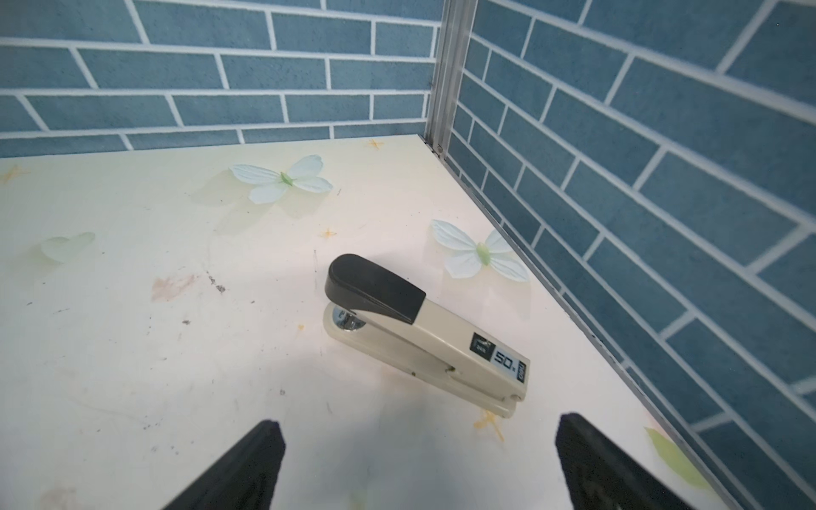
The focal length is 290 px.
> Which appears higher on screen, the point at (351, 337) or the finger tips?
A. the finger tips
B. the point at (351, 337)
B
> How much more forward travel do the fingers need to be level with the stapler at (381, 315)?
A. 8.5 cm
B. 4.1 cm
A
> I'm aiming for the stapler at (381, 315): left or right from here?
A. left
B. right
A
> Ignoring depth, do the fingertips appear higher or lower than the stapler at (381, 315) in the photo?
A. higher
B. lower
B
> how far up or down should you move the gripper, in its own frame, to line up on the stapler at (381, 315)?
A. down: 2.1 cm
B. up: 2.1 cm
A
